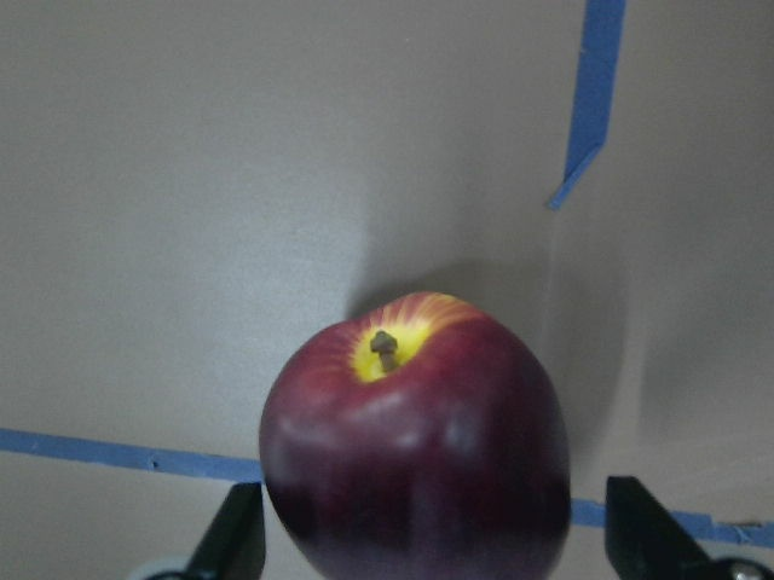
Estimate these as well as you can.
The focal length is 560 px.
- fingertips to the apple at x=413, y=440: 5 centimeters
